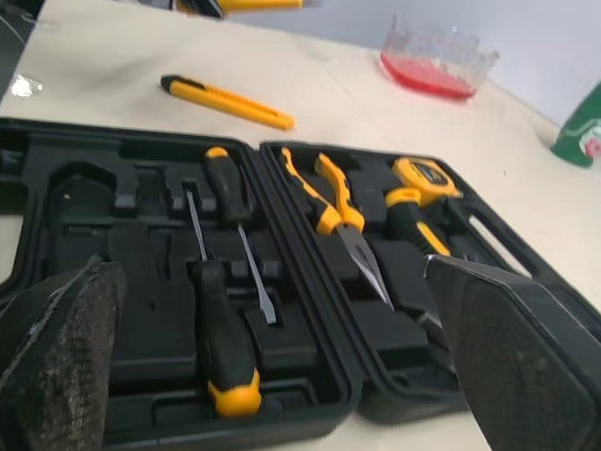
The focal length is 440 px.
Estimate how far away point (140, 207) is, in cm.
28.1
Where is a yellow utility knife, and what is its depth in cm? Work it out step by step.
Pixel: (228, 102)
Edges: (162, 81), (294, 123)
Apparent size = √((294 - 162)² + (123 - 81)²) = 139 px
Physical size ≈ 14.6 cm
Distance = focal length × physical size / apparent size = 440 × 14.6 / 139 = 46.2 cm
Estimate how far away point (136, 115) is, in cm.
40.0
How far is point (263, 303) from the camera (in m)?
0.233
